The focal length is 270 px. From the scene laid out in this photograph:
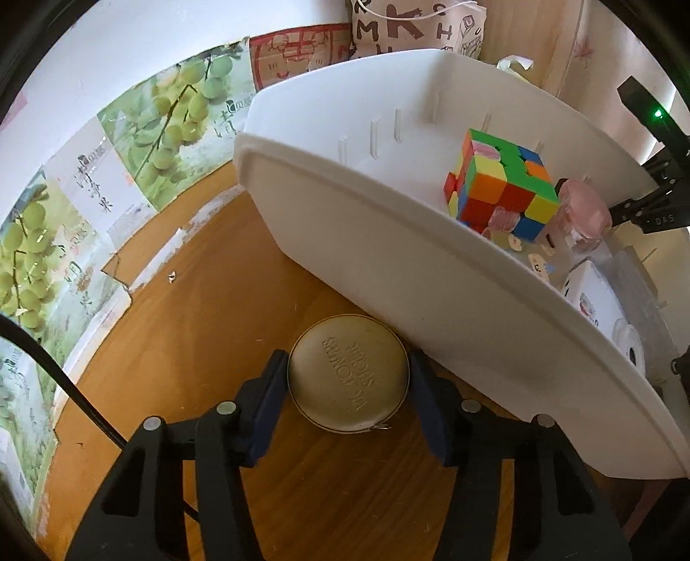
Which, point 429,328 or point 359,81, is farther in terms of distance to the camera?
point 359,81

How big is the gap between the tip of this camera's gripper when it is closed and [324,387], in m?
0.025

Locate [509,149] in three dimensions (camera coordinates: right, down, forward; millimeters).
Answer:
(106, -90, 131)

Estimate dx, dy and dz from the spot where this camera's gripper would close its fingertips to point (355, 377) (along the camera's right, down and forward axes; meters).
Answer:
(0.004, 0.004, -0.021)

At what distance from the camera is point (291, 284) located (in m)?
0.153

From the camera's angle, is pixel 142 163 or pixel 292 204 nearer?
pixel 292 204

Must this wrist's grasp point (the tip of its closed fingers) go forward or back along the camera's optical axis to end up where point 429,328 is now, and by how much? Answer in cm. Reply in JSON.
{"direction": "back", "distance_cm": 2.9}

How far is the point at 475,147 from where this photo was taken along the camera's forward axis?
12.8 cm

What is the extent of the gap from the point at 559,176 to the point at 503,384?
238 mm

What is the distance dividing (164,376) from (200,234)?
0.344 feet

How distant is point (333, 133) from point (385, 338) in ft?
0.433

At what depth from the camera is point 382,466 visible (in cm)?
10.5

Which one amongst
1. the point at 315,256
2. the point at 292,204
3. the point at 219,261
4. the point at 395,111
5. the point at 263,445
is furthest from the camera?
the point at 395,111

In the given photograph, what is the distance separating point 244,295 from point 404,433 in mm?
117

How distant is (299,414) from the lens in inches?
4.67

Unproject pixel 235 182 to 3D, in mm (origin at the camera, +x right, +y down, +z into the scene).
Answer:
(-95, -90, 200)

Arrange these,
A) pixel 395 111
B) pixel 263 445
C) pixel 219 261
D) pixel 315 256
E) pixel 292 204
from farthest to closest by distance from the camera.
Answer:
pixel 395 111 → pixel 219 261 → pixel 315 256 → pixel 292 204 → pixel 263 445

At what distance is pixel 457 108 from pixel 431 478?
31.5 cm

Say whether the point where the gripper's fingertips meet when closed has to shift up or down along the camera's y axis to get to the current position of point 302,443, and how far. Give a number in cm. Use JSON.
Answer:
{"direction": "down", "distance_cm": 4.1}

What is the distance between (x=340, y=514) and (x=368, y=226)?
128 millimetres

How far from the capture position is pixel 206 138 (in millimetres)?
220

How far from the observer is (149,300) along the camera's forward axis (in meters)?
0.148

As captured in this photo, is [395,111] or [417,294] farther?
[395,111]

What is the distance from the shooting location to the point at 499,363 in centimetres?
8.3

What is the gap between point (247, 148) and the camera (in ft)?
0.258

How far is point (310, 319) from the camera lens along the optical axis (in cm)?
14.2

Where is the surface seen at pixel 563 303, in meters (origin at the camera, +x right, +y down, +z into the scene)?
(0.049, 0.003, 0.044)
